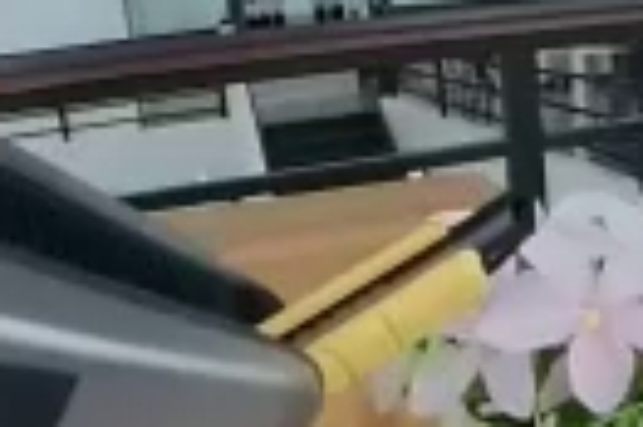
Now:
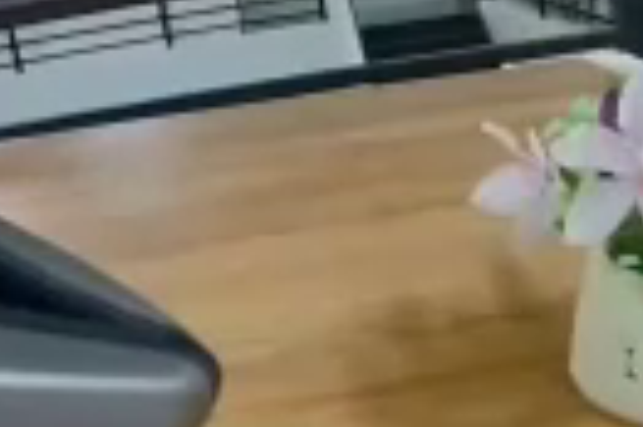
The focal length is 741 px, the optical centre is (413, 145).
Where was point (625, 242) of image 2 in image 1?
[479, 403]
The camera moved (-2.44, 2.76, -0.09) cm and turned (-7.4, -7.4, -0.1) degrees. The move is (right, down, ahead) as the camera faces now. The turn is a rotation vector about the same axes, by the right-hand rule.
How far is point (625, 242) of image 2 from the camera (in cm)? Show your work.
Match in image 1: (479, 403)
Lens distortion: too large to triangulate
Estimated depth ~ 34.4 cm
